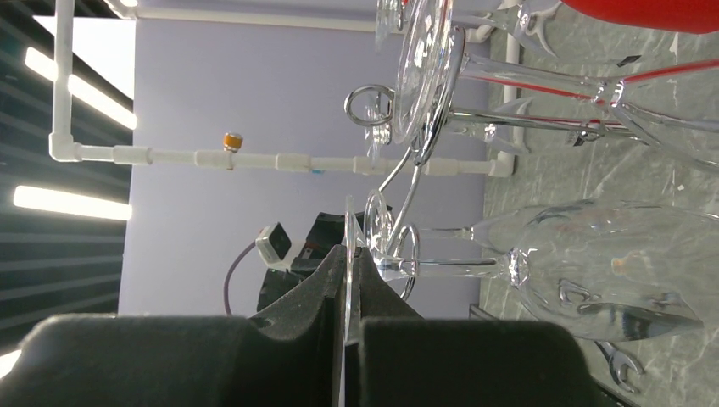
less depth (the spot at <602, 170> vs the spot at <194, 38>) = spot at <602, 170>
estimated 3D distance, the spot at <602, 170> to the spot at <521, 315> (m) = 0.324
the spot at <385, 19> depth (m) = 0.294
